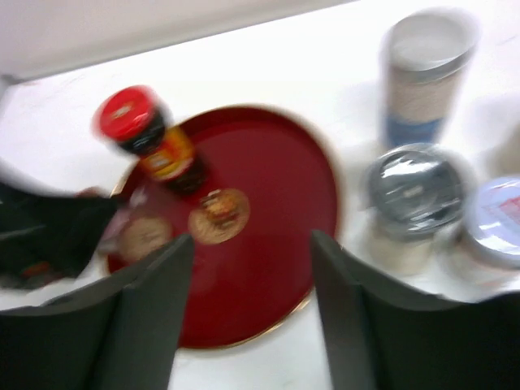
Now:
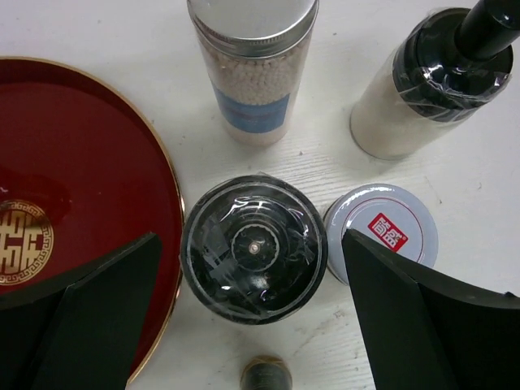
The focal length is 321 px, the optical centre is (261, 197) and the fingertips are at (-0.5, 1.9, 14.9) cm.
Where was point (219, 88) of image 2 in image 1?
[388, 115]
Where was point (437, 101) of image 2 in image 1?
out of view
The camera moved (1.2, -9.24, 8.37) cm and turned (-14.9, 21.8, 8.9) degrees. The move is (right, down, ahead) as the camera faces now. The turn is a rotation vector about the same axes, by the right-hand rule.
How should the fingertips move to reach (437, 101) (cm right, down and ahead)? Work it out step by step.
Match in image 1: out of view, so can't triangulate
Depth ≈ 17.3 cm
Right of the camera = (x − centre x) × depth ÷ focal length = (437 − 261) × 17.3 ÷ 321 = 9.5 cm
Down from the camera = (y − centre y) × depth ÷ focal length = (101 − 197) × 17.3 ÷ 321 = -5.2 cm
Offset = (right, down, depth) − fingertips = (9.5, -5.2, 17.3) − (-0.5, 1.9, 14.9) = (10.0, -7.1, 2.4) cm
Between the fingers? no
